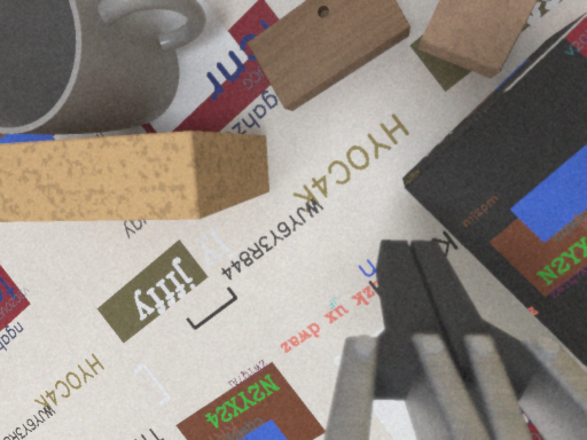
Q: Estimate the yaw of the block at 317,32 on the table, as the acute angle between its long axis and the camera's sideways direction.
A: 31°.
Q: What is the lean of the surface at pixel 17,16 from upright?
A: 3°.
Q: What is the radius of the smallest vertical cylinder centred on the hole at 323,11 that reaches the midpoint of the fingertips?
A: 4.5 inches.
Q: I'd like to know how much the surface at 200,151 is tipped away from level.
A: 90°.
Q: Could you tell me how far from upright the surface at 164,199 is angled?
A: 90°.
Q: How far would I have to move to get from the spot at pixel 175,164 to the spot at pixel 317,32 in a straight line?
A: 4.6 inches.
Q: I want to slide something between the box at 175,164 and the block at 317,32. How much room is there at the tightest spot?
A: 0.9 inches.
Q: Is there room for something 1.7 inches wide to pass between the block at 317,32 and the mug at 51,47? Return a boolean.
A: False
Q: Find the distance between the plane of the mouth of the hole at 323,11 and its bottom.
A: 0.3 inches.
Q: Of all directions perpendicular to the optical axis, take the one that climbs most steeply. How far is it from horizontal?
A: 17°.
